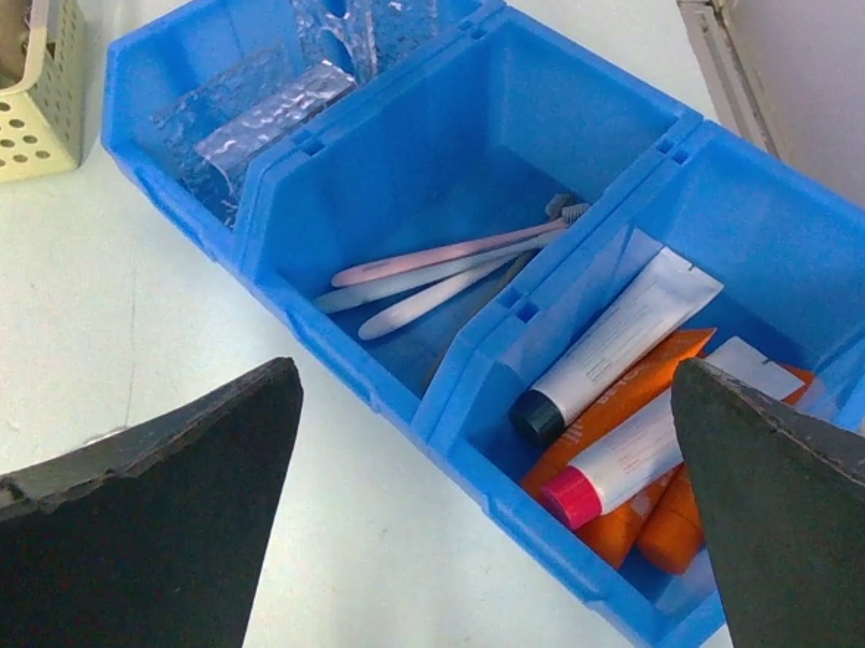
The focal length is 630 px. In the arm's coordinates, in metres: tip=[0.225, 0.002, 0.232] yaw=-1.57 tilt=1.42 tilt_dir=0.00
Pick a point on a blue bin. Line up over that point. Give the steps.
Blue bin: at (504, 119)
Where the gripper would land: (484, 544)
Gap right in the picture ≈ 0.015 m
Gap up in the picture ≈ 0.295 m
Picture right, in the arm's axes = (cos(yaw), sin(yaw)) = (cos(-1.57), sin(-1.57)) = (0.001, -1.000)
Picture up, in the arm's axes = (-sin(yaw), cos(yaw)) = (1.000, 0.001)
Move = gap right × picture right + gap up × picture up = 0.015 × (0.001, -1.000) + 0.295 × (1.000, 0.001) = (0.295, -0.015) m
New position = tip + move = (0.225, 0.002) + (0.295, -0.015) = (0.520, -0.013) m
Distance to move = √(0.295² + (-0.015)²) = 0.295 m
Lined up to begin with (within 0.02 m)? 0.295 ≥ 0.02, so no
